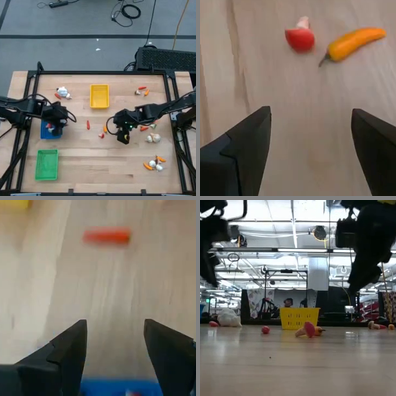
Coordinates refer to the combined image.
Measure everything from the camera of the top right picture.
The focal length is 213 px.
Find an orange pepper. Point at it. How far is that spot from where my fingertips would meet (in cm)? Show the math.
Where the fingertips would meet: pixel (313, 116), depth ~ 10.9 cm
Orange pepper: pixel (353, 43), depth ~ 17.8 cm
Ahead = object depth - fingertip depth = 17.8 - 10.9 = 6.9 cm
Right of the fingertips ~ 4.0 cm
Down from the fingertips ~ -4.9 cm
Distance = sqrt(ahead**2 + right**2 + down**2) = sqrt(6.9**2 + 4.0**2 + (-4.9)**2) = 9.4 cm
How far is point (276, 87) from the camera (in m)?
0.202
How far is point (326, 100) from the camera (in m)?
0.187
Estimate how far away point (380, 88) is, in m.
0.176
